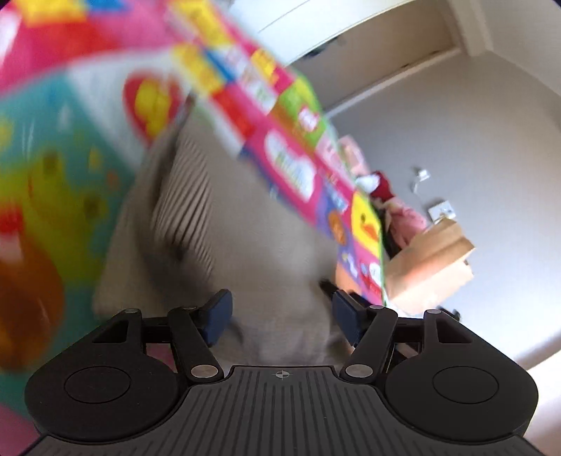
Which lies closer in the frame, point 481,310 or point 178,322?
point 178,322

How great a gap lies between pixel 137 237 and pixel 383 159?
2187 millimetres

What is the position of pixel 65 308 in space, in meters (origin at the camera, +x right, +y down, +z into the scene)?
(-0.116, 0.041, 0.100)

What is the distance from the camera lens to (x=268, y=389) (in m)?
0.05

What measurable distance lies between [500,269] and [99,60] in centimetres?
171.6

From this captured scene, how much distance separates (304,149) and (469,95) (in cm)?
226.2

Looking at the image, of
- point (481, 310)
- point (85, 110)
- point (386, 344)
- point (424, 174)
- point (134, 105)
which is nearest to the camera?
point (386, 344)

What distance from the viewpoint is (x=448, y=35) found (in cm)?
187.9

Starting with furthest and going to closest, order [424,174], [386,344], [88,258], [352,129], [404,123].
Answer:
[352,129]
[404,123]
[424,174]
[88,258]
[386,344]

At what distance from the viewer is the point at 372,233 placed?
77.9cm

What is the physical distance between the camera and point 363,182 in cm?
125.2

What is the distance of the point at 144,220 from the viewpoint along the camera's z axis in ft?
0.44

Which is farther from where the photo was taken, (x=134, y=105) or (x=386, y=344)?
(x=134, y=105)

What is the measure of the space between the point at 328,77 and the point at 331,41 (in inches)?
17.23

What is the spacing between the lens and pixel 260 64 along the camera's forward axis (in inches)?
25.66

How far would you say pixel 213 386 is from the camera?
0.05 meters

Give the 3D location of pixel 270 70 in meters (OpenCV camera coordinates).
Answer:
(-0.033, -0.492, 0.693)

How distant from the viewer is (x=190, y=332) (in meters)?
0.08

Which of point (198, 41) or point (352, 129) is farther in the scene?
point (352, 129)

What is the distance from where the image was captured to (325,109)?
2.78 metres

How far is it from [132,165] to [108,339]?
0.15 m

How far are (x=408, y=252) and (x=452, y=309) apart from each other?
0.68 m

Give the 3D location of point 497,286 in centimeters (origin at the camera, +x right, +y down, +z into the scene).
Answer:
(118.2, 29.9, 105.2)
